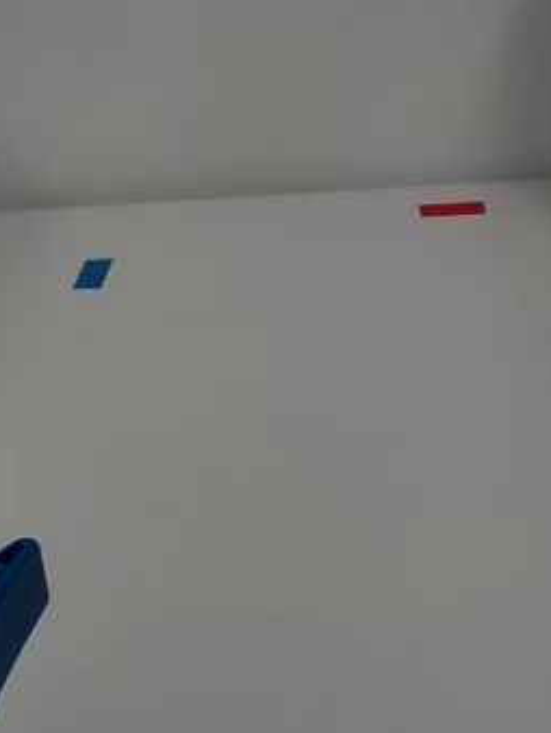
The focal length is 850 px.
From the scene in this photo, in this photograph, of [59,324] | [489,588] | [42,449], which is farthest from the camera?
[59,324]

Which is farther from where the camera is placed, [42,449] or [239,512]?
[42,449]

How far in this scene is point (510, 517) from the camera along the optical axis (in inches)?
14.08

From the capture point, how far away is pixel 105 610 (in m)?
0.348

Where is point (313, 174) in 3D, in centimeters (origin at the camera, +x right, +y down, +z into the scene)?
(2.9, -14.8, 64.8)

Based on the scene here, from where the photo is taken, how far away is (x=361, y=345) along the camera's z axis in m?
0.472

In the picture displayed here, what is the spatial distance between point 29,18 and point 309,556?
1.443 feet

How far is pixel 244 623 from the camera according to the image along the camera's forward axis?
0.334 metres

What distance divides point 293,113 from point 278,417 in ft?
0.932

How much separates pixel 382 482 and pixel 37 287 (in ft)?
0.945

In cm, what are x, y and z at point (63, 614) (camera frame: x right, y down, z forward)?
(-8.2, 9.7, 35.0)

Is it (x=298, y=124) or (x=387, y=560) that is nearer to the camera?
(x=387, y=560)

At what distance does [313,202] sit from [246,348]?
0.639 feet

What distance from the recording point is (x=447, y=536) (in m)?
0.353

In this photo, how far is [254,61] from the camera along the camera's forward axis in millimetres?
599

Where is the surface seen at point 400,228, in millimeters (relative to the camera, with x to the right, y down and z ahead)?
(87, -97, 587)

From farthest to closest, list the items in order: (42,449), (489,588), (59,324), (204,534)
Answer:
1. (59,324)
2. (42,449)
3. (204,534)
4. (489,588)

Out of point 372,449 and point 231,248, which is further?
point 231,248

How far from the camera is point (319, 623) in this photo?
1.079ft

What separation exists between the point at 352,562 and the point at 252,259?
0.271 metres

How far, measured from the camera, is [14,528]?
0.392m

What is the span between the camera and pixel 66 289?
1.840 ft

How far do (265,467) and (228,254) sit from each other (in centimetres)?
21.5
